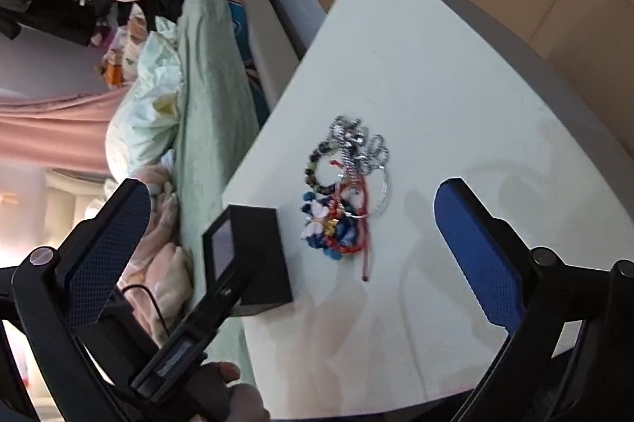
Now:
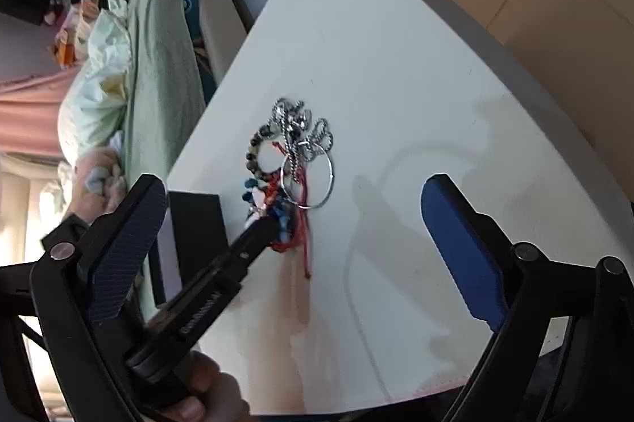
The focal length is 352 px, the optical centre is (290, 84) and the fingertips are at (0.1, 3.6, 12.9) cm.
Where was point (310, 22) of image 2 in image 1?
[364, 46]
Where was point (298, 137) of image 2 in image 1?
[356, 152]
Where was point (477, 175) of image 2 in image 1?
[518, 188]
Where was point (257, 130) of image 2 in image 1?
[316, 147]
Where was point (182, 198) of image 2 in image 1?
[240, 211]
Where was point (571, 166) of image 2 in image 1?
[607, 180]
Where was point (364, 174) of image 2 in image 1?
[416, 189]
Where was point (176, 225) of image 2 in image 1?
[235, 237]
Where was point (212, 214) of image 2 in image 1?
[269, 227]
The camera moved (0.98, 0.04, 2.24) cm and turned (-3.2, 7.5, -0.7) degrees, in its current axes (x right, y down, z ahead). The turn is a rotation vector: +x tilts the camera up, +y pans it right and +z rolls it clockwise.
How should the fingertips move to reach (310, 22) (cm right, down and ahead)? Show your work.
Match in image 1: (364, 46)
Lens distortion: small
Corrected for the turn = (364, 46) rotated by (3.2, -7.5, 0.7) degrees = (318, 27)
Disparity in x = 318 − 310 = 8 px, too small to triangulate
Estimated depth ≈ 29.3 cm
Right of the camera = (x − centre x) × depth ÷ focal length = (310 − 290) × 29.3 ÷ 352 = 1.7 cm
Down from the camera = (y − centre y) × depth ÷ focal length = (22 − 84) × 29.3 ÷ 352 = -5.2 cm
Offset = (right, down, depth) − fingertips = (1.7, -5.2, 29.3) − (0.1, 3.6, 12.9) = (1.6, -8.8, 16.4) cm
If I closed now, would that point be between the fingertips? no
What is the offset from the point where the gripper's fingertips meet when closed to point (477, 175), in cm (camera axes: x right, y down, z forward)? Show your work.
Match in image 1: (518, 188)
Lens distortion: too large to triangulate
Estimated depth ≈ 15.1 cm
Right of the camera ≈ 9.2 cm
Down from the camera ≈ 4.5 cm
Offset = (right, down, depth) − fingertips = (9.2, 4.5, 15.1) − (0.1, 3.6, 12.9) = (9.1, 0.9, 2.2) cm
If I closed now, would that point be between the fingertips? no
